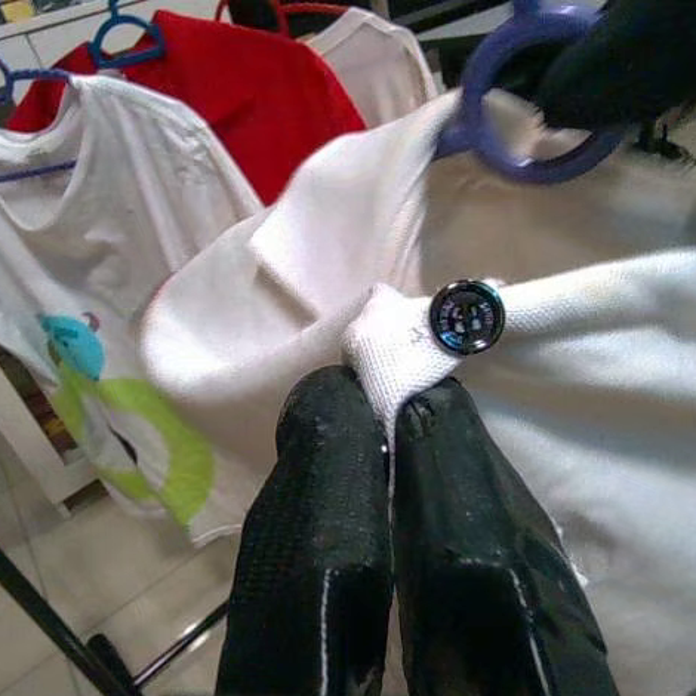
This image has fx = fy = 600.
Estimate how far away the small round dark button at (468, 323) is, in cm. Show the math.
Physical size: about 1.0 cm
Endpoints: (455, 283), (479, 353)
Apparent size = sqrt((479 - 455)^2 + (353 - 283)^2) = 74 px
Distance = focal length * physical size / apparent size = 600 * 1.0 / 74 = 8.1 cm
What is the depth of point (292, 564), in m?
0.059
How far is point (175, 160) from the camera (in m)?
0.522
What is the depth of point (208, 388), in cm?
13.7
